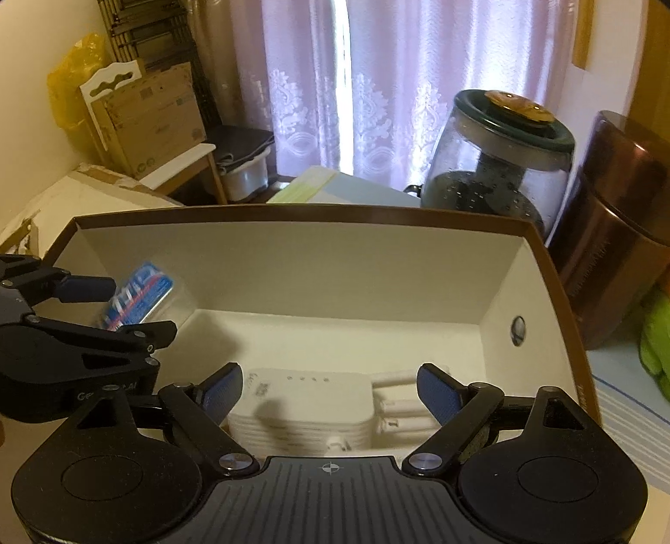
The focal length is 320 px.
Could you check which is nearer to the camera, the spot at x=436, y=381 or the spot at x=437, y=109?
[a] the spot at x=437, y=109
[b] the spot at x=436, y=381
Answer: b
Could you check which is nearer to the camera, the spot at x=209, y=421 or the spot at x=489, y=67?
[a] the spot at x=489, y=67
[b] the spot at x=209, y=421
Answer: b
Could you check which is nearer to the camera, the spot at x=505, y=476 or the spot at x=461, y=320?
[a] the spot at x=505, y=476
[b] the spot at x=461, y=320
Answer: a
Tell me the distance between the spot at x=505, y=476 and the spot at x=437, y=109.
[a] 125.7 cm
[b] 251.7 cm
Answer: a
